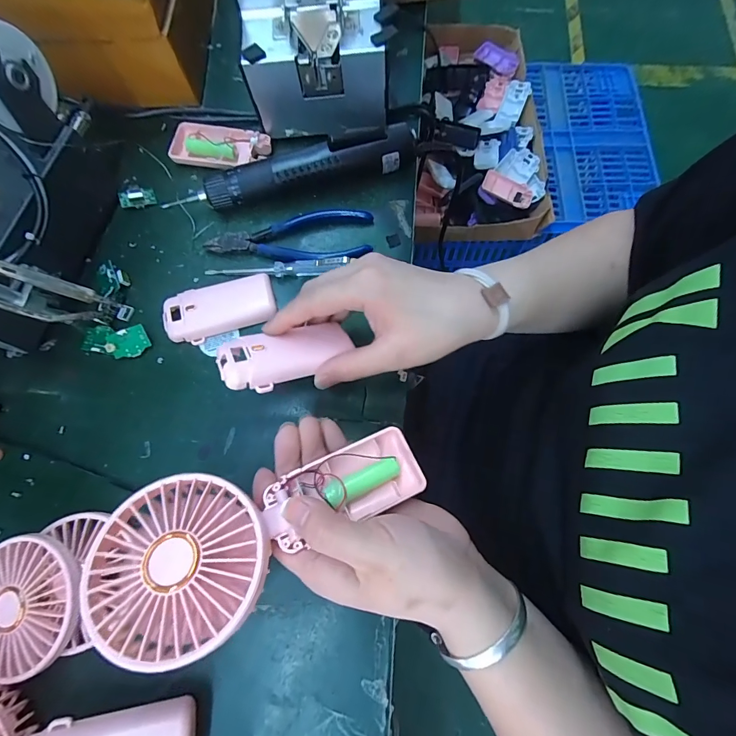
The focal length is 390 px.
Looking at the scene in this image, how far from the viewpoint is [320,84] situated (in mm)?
340

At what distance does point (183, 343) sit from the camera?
0.333 meters

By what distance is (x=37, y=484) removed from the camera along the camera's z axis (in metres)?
0.305

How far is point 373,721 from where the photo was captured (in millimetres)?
256

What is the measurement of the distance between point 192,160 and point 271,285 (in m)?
0.156

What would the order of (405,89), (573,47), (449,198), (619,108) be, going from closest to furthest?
(405,89), (449,198), (619,108), (573,47)

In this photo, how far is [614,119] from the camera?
82.8cm

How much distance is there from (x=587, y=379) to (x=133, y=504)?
0.285 metres

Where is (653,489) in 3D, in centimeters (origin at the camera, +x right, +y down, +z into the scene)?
(14.9, 6.3, 19.8)

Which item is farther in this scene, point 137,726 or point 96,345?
point 96,345

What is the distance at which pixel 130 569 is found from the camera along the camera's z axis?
19.6 cm

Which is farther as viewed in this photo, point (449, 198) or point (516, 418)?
point (449, 198)

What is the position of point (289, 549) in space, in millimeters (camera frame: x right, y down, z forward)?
(-45, 104, 222)

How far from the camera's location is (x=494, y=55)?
81.5 centimetres

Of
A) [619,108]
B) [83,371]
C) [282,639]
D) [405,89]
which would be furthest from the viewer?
[619,108]

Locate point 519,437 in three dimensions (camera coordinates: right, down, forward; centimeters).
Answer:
(14.4, 6.6, 36.3)

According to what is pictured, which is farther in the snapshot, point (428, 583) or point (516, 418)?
point (516, 418)

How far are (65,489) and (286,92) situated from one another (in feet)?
1.252

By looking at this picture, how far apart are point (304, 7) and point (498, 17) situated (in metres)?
1.712

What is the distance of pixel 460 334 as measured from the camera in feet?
0.854

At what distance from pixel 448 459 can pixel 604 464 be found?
0.161m

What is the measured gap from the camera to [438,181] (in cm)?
70.0

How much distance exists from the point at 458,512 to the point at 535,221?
22.42 inches
